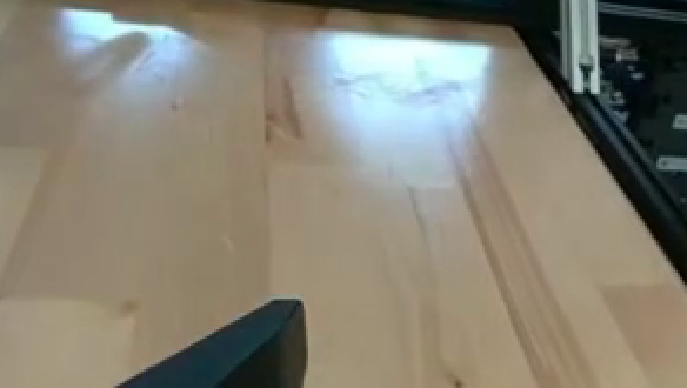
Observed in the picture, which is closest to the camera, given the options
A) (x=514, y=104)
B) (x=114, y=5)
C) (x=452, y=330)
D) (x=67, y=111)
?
(x=452, y=330)

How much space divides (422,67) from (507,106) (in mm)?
64

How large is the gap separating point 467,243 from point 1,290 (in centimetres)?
18.2

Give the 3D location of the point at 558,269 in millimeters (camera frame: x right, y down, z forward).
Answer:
(96, 34, 330)

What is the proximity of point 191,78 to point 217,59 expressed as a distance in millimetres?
27

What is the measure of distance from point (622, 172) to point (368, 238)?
166 mm

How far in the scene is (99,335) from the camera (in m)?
0.274

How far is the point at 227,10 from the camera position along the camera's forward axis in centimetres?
51.9

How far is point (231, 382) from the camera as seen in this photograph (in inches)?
3.30

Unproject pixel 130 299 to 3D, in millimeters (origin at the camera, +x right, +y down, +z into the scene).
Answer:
(-75, 38, 289)

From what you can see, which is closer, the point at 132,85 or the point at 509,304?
the point at 509,304

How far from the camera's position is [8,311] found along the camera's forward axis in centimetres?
27.8

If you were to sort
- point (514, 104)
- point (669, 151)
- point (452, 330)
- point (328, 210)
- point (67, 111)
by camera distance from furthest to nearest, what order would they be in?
point (669, 151) → point (514, 104) → point (67, 111) → point (328, 210) → point (452, 330)

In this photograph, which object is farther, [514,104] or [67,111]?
[514,104]

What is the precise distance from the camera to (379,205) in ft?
1.164

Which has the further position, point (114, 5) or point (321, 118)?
point (114, 5)

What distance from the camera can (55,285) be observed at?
29.1 centimetres

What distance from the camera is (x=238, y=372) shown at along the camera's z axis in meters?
0.085

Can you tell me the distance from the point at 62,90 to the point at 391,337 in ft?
0.731

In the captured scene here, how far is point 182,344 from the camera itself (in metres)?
0.273

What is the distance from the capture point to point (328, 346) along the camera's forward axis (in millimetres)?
279

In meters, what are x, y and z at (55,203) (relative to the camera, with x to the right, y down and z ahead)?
(-0.115, 0.004, 0.330)

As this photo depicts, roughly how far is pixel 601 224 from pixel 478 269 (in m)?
0.081
